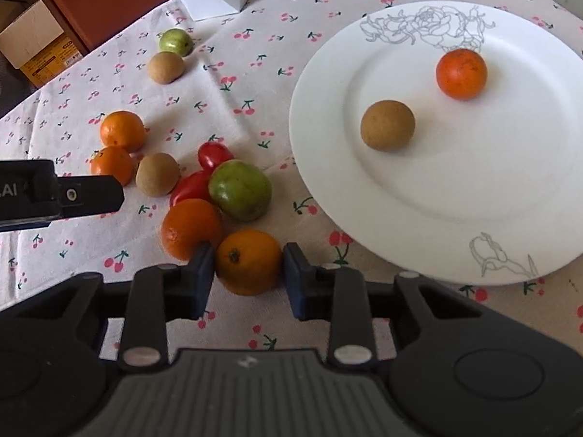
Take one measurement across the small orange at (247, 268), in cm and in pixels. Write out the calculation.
Actual size ≈ 2.7 cm
Edge pixels: (245, 296), (250, 228)
Size in the image = sqrt((250 - 245)^2 + (296 - 228)^2) = 68 px
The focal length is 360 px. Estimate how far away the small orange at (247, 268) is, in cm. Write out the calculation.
Distance from the camera = focal length * actual size / size in the image = 360 * 2.7 / 68 = 14.3 cm
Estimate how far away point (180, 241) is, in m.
0.166
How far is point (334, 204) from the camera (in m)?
0.162
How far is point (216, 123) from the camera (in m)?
0.244
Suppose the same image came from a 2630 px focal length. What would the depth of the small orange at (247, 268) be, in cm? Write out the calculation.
Distance from the camera = focal length * actual size / size in the image = 2630 * 2.7 / 68 = 104.4 cm
